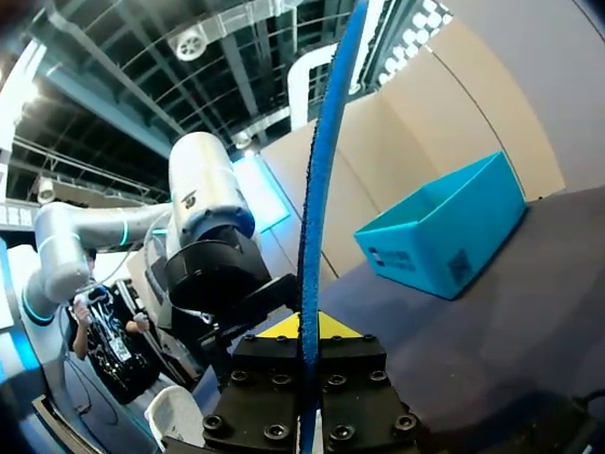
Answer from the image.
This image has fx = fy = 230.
How far away from the viewer does pixel (236,56) sit, in meters? Round it. Return JSON.
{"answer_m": 3.6}

Measured from the camera, is pixel (249,77) farther than pixel (482,143)? Return JSON.
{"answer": true}

Work out which of pixel (444,231) and pixel (191,339) is closer to the camera. Return JSON.
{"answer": "pixel (444,231)"}

